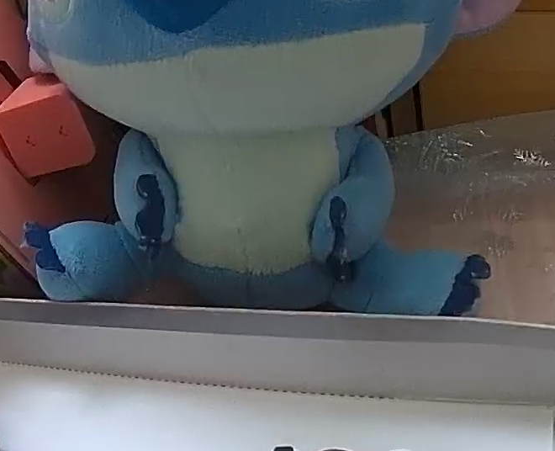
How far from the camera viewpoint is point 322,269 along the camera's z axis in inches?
7.92

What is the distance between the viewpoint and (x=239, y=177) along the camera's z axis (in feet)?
0.64

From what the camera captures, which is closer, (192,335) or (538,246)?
(192,335)

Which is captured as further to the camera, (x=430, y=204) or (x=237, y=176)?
(x=430, y=204)

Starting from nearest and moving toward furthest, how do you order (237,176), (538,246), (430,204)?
1. (237,176)
2. (538,246)
3. (430,204)

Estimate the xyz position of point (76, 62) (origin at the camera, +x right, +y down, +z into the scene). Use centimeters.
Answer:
(-6.2, -5.1, 18.2)

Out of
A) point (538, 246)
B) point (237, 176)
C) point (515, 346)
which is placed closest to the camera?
point (515, 346)

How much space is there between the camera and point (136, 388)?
21.1 cm

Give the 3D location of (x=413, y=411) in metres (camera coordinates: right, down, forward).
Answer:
(0.041, 0.056, 0.180)

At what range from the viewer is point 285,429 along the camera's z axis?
0.606 ft

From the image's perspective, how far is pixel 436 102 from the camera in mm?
270

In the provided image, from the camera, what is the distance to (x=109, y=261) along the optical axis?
0.696ft

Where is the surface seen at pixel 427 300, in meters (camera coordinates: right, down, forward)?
(0.046, 0.023, 0.187)

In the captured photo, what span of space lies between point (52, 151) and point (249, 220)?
9.6 cm

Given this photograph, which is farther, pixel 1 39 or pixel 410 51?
pixel 1 39

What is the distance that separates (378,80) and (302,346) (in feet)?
0.27

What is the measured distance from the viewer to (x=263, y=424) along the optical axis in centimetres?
18.8

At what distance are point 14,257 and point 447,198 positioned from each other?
17.8 cm

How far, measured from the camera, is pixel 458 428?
171mm

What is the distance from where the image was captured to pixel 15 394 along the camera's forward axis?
224 mm

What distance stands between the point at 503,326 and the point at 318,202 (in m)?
0.07

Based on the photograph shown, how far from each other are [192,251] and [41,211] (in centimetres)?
8.4

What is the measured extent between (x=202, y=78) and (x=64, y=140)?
0.302ft
